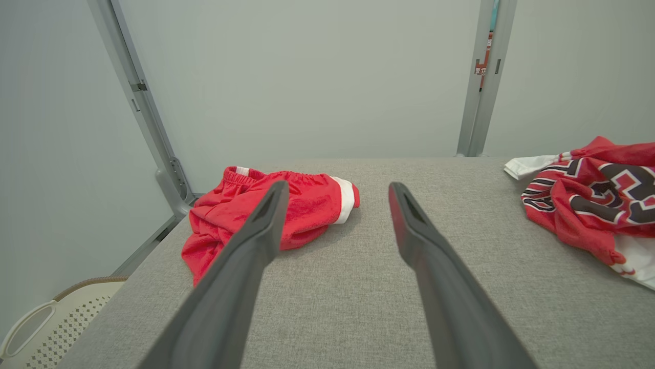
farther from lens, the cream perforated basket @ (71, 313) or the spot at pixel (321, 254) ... the cream perforated basket @ (71, 313)
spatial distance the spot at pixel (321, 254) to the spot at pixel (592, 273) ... 10 inches
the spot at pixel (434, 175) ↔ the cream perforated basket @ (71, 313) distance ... 31 inches
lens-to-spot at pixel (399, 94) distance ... 27 inches
